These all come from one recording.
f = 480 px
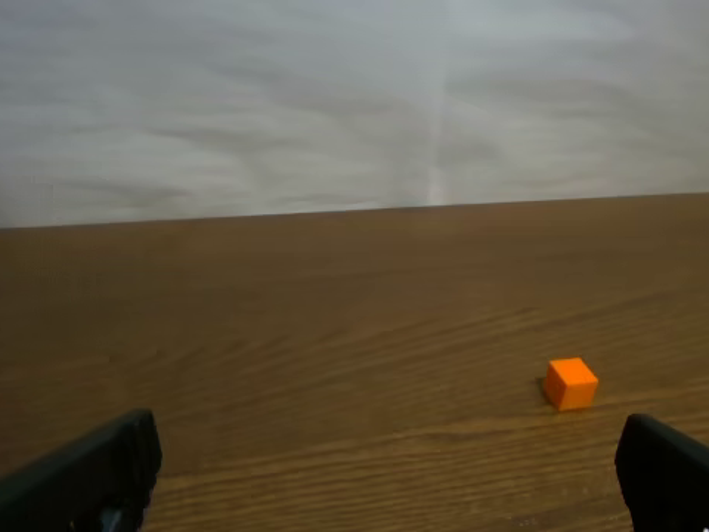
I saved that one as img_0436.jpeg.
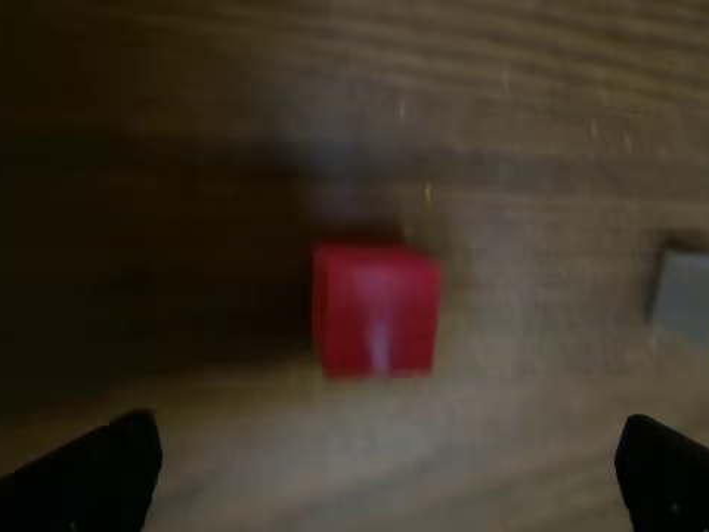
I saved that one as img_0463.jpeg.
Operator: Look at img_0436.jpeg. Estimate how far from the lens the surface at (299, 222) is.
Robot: 24.5 inches
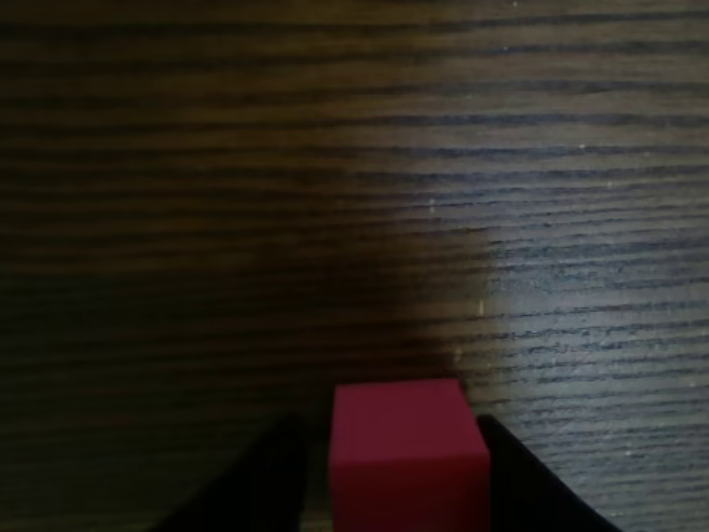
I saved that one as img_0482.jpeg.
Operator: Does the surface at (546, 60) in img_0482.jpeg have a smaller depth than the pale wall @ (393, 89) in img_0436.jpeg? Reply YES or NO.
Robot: YES
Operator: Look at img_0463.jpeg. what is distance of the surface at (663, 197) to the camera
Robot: 5.8 inches
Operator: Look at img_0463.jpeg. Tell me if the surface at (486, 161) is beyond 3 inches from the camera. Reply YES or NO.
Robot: YES
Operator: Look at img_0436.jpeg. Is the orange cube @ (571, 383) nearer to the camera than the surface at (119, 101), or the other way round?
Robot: the orange cube @ (571, 383)
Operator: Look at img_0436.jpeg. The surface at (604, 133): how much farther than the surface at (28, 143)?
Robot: 5.4 inches
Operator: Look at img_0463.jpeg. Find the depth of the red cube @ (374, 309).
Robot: 4.2 inches
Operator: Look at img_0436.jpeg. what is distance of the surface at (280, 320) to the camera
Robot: 17.2 inches
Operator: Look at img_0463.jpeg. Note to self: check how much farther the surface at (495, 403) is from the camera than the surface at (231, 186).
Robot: 1.2 inches
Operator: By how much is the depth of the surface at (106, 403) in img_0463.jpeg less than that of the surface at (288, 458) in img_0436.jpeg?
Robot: 7.0 inches
